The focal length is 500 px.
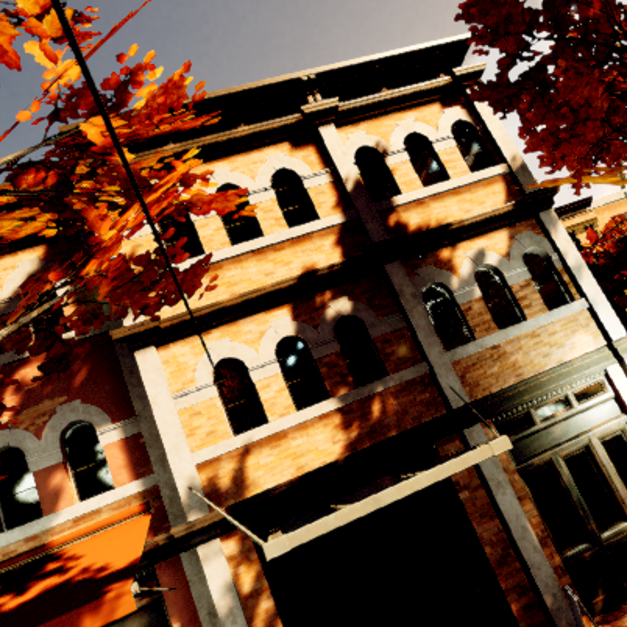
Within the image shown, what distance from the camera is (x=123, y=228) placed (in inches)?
147

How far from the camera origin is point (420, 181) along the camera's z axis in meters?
8.83

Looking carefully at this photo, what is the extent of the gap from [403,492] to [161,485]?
4.01 metres

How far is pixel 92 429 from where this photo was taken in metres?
7.60

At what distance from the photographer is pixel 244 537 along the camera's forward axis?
6.63 metres

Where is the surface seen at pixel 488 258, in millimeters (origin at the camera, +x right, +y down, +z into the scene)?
(2981, -910, 8358)

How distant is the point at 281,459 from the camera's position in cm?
704

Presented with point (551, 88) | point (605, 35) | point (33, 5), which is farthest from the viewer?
point (551, 88)

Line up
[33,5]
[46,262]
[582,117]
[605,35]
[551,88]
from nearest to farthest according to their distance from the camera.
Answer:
[33,5]
[582,117]
[605,35]
[551,88]
[46,262]

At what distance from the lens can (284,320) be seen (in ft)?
25.5

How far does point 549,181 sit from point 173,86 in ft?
15.9

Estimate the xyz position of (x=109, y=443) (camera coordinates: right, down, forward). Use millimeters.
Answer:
(-2969, 1936, 7382)

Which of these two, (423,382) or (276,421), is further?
(423,382)

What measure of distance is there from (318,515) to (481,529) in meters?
2.35

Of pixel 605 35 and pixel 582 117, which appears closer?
pixel 582 117

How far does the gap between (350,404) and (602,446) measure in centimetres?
410

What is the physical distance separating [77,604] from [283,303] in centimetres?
465

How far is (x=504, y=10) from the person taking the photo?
17.3ft

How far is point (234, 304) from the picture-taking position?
769 cm

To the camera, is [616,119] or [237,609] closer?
[616,119]

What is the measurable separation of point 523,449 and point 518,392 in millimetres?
892

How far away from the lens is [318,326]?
7.79 meters

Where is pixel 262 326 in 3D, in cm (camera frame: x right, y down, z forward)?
(-76, 23, 774)
